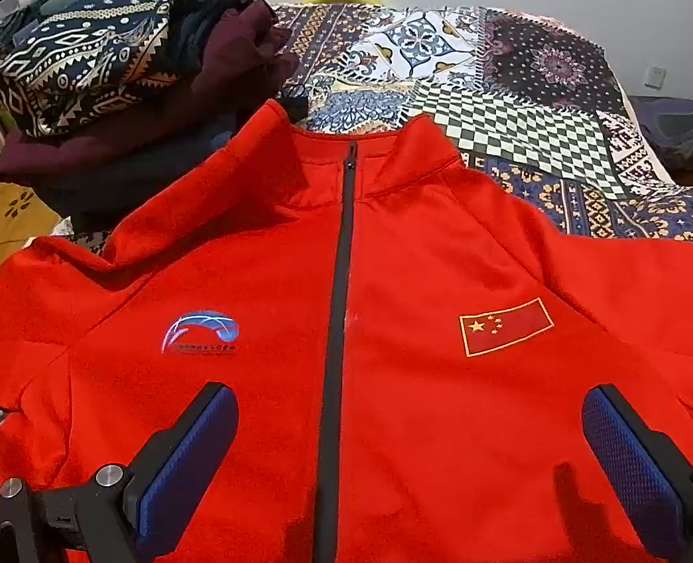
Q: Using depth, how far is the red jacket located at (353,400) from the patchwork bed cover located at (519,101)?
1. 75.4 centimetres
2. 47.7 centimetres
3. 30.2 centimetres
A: 2.
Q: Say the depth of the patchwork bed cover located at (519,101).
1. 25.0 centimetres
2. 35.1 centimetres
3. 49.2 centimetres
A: 3.
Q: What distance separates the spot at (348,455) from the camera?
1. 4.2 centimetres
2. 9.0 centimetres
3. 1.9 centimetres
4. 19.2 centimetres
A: 4.
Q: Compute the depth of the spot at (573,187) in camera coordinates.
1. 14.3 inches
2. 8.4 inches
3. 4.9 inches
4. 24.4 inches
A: 1.
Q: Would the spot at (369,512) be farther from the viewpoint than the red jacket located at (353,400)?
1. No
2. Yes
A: 1.
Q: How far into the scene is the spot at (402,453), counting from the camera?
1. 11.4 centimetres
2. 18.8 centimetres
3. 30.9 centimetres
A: 2.
